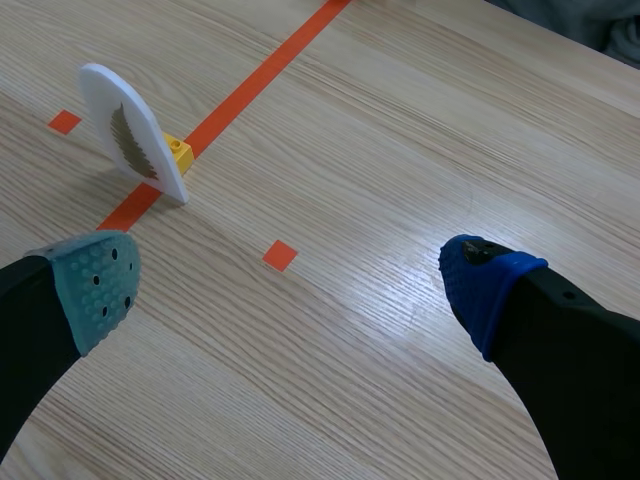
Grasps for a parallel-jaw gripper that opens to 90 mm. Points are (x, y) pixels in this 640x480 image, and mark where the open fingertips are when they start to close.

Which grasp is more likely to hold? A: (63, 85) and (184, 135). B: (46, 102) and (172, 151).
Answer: A

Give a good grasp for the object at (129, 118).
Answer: [[75, 90], [170, 132]]

